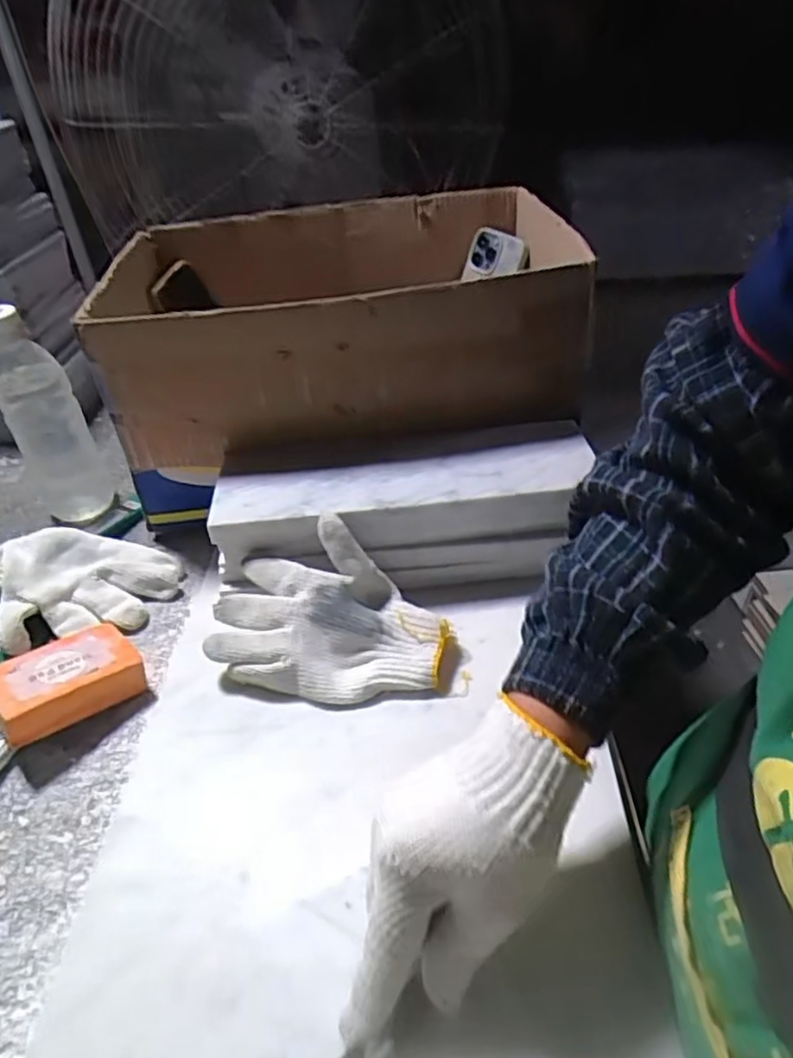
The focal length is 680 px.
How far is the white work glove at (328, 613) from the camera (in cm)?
48.6
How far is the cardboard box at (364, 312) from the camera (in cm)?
67.3
